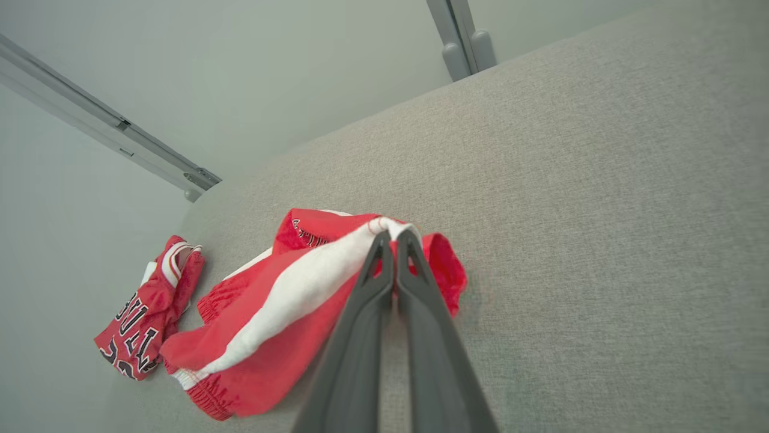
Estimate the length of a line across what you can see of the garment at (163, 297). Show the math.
Physical size ≈ 20.2 cm
Edge pixels: (114, 367), (200, 247)
Apparent size = √((200 − 114)² + (367 − 247)²) = 148 px
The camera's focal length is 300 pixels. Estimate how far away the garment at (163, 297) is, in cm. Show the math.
Distance from the camera = focal length × physical size / apparent size = 300 × 20.2 / 148 = 40.9 cm
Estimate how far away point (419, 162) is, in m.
0.336
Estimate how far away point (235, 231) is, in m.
0.462
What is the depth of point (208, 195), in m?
0.627
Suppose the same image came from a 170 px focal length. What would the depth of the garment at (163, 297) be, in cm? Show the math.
Distance from the camera = focal length × physical size / apparent size = 170 × 20.2 / 148 = 23.2 cm
